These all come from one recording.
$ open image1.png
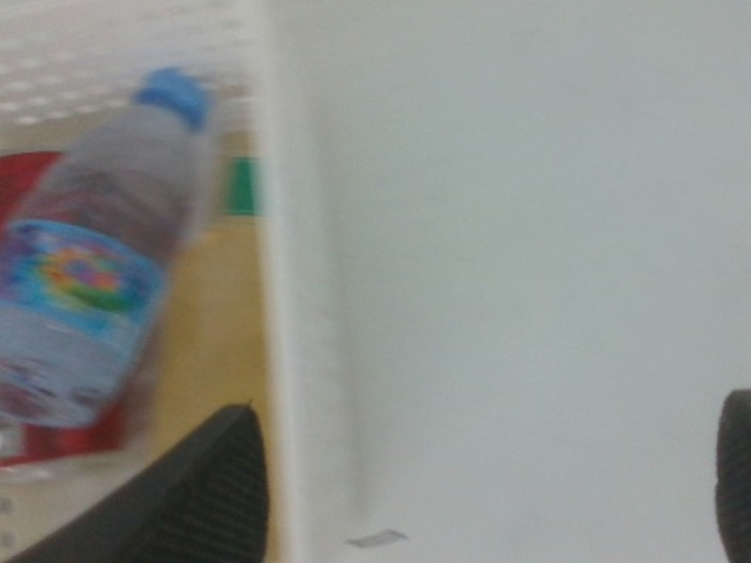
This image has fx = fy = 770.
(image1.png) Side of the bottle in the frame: left.
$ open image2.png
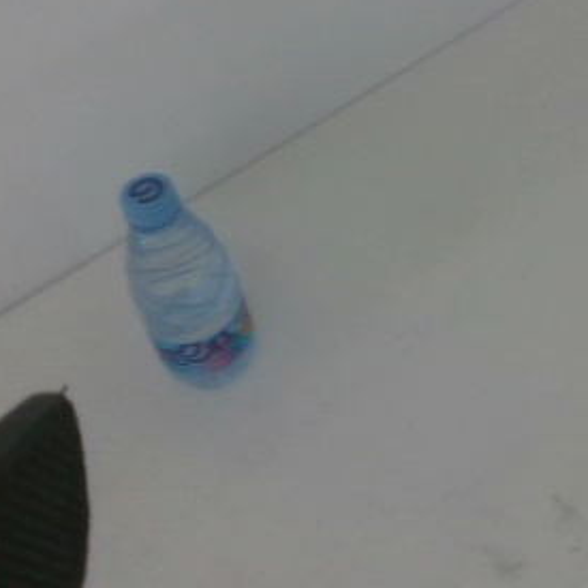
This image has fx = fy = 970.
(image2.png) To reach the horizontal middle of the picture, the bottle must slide right.
